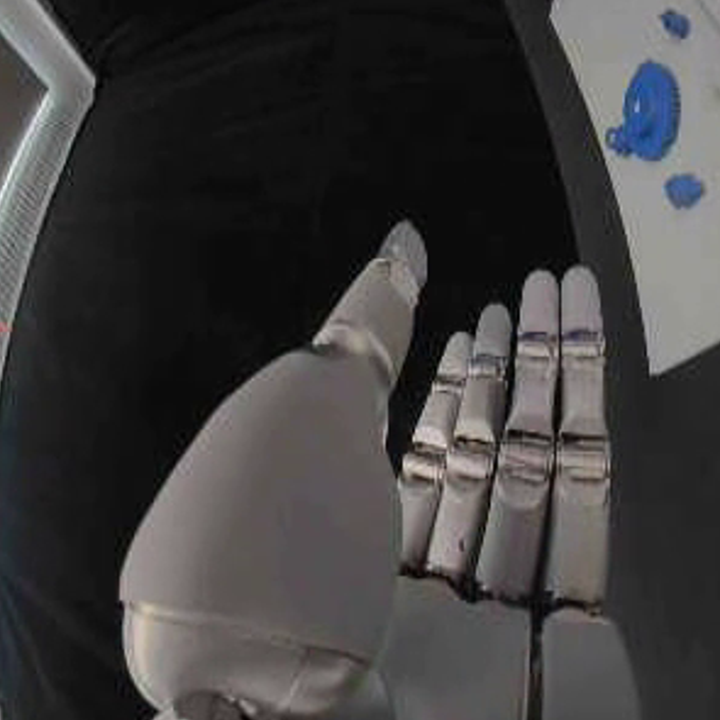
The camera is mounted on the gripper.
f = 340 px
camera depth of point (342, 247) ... 68 cm.
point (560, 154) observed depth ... 35 cm.
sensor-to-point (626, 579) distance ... 22 cm.
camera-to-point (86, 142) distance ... 105 cm.
